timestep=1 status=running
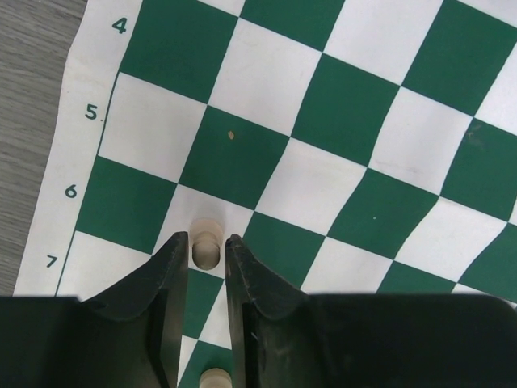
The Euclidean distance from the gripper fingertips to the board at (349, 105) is 0.084 metres.
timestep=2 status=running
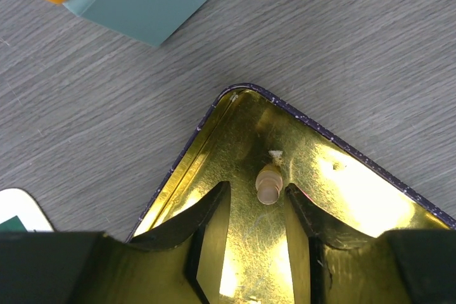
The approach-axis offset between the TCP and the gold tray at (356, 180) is 0.014 metres.
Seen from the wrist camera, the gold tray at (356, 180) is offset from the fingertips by 0.063 metres right.
